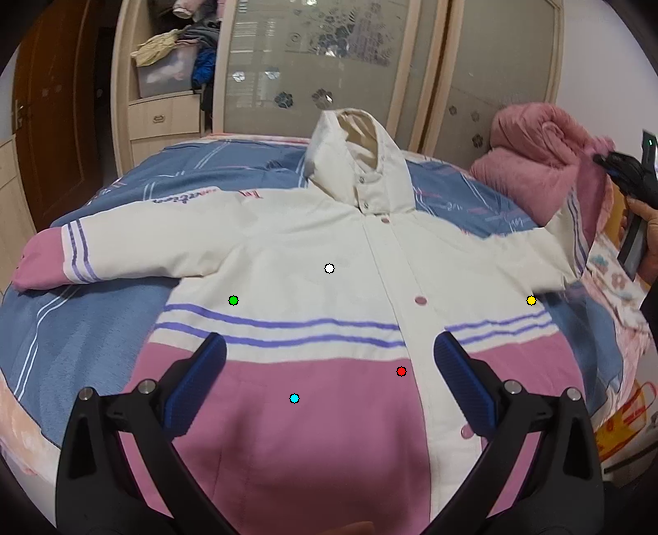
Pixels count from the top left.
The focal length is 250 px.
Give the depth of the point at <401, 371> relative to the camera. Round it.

8 inches

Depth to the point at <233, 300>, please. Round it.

9 inches

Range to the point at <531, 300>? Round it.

12 inches

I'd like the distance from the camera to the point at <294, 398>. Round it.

7 inches

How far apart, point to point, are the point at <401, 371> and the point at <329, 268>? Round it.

6 inches

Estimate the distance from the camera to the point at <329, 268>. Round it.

12 inches

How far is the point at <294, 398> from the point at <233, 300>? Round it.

4 inches

